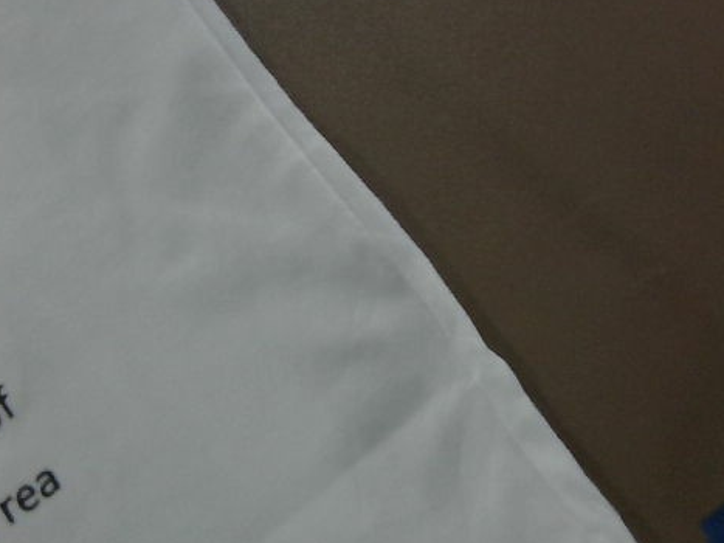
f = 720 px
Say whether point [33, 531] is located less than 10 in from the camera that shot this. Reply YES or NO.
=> YES
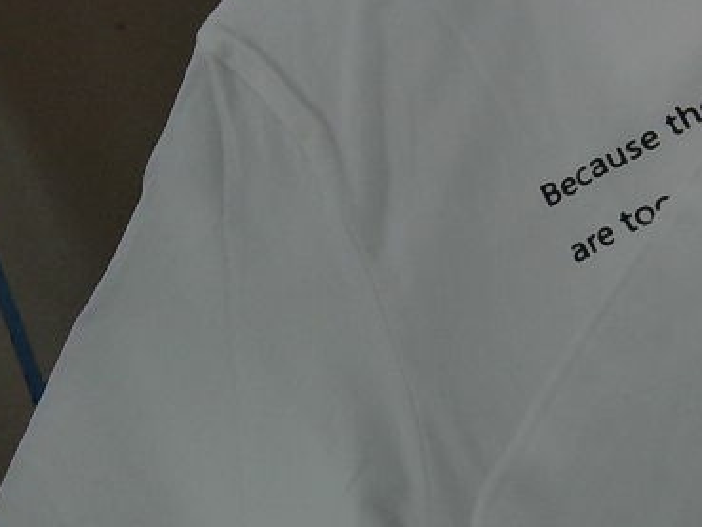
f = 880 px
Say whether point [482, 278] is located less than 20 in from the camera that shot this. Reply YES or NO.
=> YES
